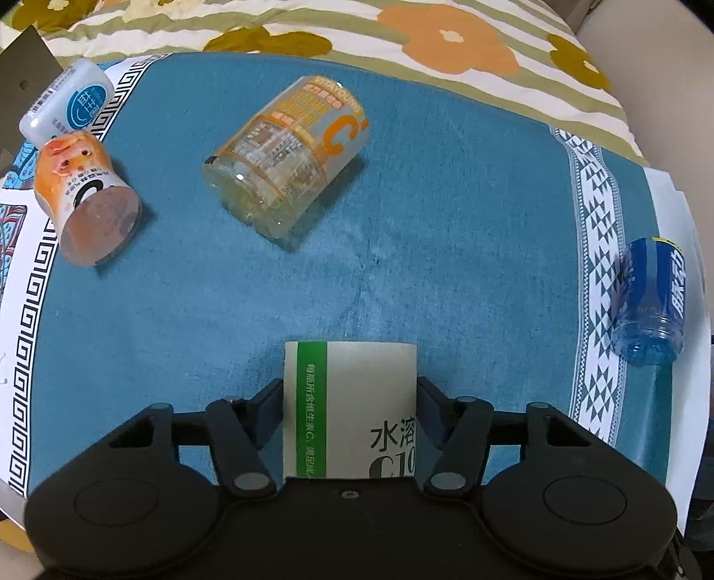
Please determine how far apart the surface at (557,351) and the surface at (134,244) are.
It comes to 297 millimetres.
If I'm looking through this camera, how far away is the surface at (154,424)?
It's roughly 81 millimetres from the lens.
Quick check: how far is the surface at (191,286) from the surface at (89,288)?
Roughly 82 millimetres.
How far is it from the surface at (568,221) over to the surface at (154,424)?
They're about 291 millimetres apart.
